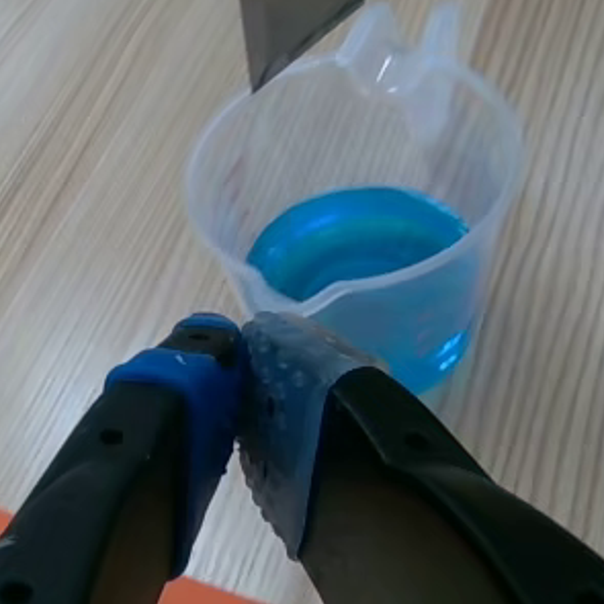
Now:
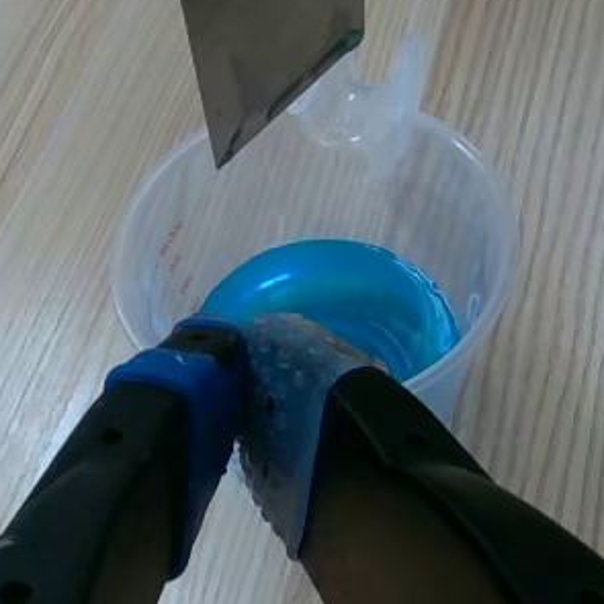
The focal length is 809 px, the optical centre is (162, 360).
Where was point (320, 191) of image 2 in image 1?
[363, 140]
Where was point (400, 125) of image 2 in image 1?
[430, 75]
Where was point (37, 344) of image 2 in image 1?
[111, 284]
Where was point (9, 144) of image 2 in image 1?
[90, 120]
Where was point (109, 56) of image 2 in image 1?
[182, 46]
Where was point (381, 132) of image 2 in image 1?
[415, 81]
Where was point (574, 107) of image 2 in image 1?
[600, 86]
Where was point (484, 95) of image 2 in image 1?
[518, 76]
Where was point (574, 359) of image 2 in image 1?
[589, 295]
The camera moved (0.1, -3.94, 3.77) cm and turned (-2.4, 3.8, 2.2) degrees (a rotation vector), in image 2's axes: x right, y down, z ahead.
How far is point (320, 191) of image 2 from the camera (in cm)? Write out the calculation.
Match in image 1: (363, 140)
Lens distortion: small
Without the rotation = (363, 140) rotated by (2.4, -3.8, -2.2) degrees = (300, 100)
Shift in y = 100 - 191 = -91 px
Pixels from centre = 100 - 360 = -260 px
Depth = (focal length × move down - pixels from centre × move ahead) / shift = (809 × (-3.94) - (-260) × 3.77) / (-91) = (-3187.46 - (-980.2)) / (-91) = -2207.26 / (-91) = 24.3 cm
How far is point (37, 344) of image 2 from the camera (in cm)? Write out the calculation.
Match in image 1: (111, 284)
Lens distortion: small
Without the rotation = (111, 284) rotated by (2.4, -3.8, -2.2) degrees = (53, 252)
Shift in y = 252 - 344 = -92 px
Pixels from centre = 252 - 360 = -108 px
Depth = (focal length × move down - pixels from centre × move ahead) / shift = (809 × (-3.94) - (-108) × 3.77) / (-92) = (-3187.46 - (-407.16)) / (-92) = -2780.3 / (-92) = 30.2 cm
